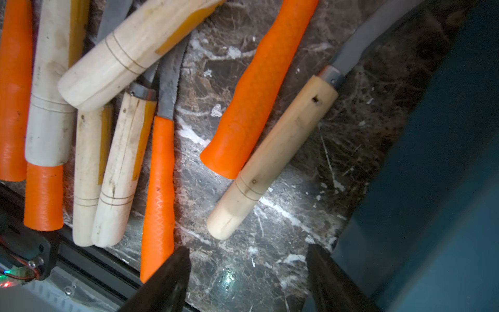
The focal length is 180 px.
### Exercise: find the lateral displacement from the fingertips to the orange-handled sickle @ (226, 154). Report lengths in centimetres. Format: JSON Use signs: + is left.
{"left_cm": 1.7}

### Tell me which way, left or right, the TCP should go for the orange handle @ (160, 215). Format: JSON
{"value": "left"}

### To center the gripper's aim on the orange-handled sickle @ (226, 154), which vertical direction in the camera picture? Format: JSON
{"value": "up"}

### How far must I push the gripper forward so the fingertips line up with the orange handle @ (160, 215) (centimetres)? Format: JSON
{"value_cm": 4.9}

### How much reach is still needed along the approach axis to get level with the orange-handled sickle @ (226, 154) (centimetres)? Format: JSON
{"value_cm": 4.7}

